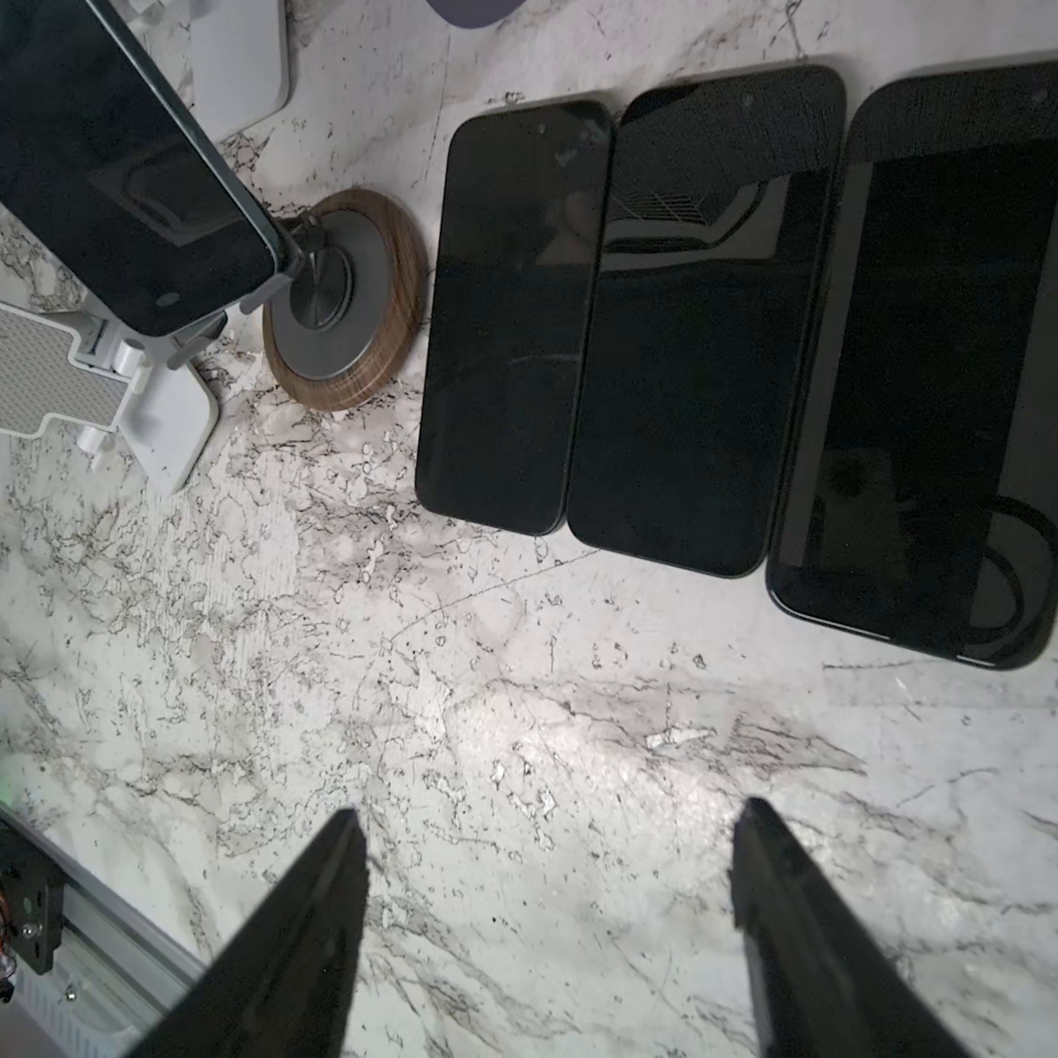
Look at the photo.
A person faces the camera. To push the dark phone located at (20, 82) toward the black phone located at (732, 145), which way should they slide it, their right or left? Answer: Left
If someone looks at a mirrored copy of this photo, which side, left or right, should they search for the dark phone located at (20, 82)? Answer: Right
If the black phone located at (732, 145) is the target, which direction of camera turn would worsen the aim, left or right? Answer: Left
